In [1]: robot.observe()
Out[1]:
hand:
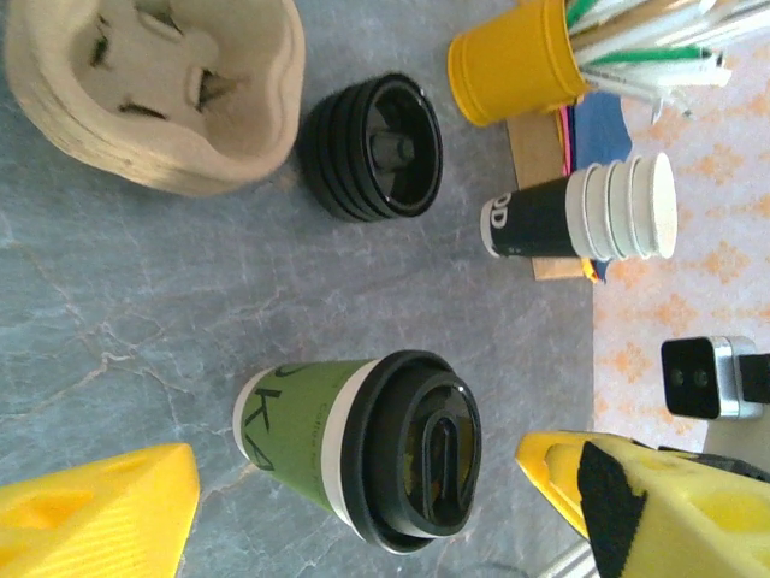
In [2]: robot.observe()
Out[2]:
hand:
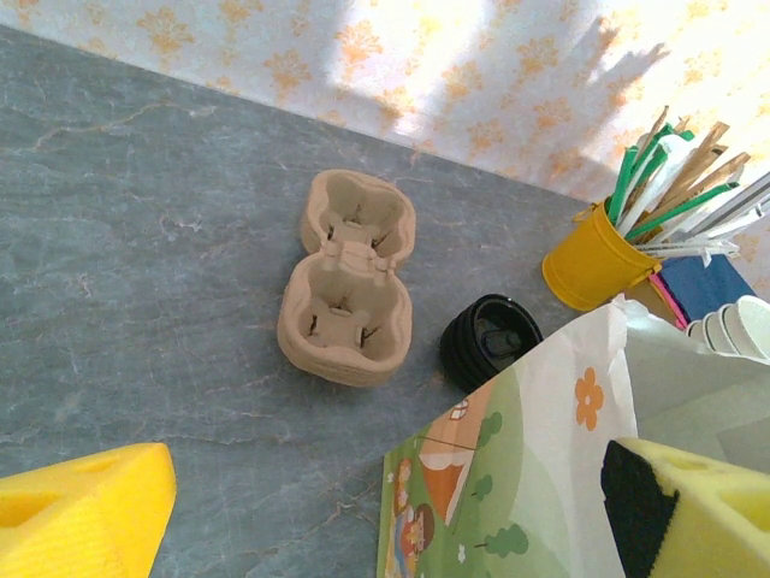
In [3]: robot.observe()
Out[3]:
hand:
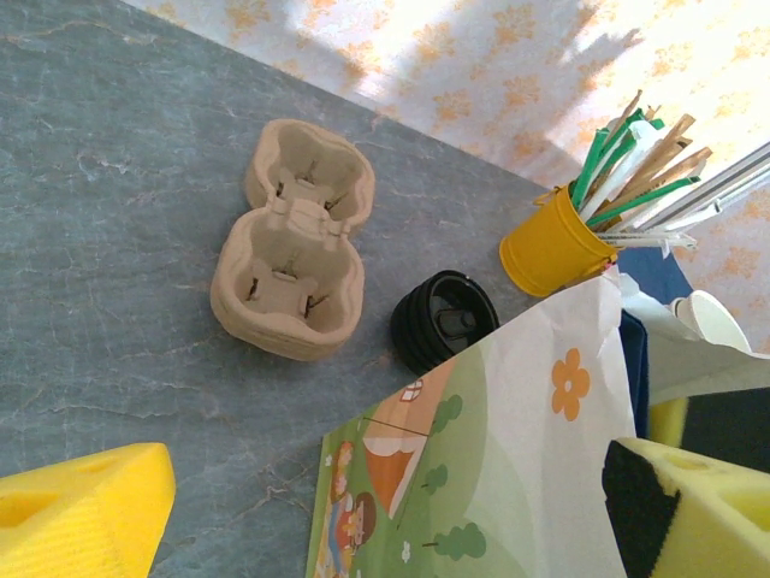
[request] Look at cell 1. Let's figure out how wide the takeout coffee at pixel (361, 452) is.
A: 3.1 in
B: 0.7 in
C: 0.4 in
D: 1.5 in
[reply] A
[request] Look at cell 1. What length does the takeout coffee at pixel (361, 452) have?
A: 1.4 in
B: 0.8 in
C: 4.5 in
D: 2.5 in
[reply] C
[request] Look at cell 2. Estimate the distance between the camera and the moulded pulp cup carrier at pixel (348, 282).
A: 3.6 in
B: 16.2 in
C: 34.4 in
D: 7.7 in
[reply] B
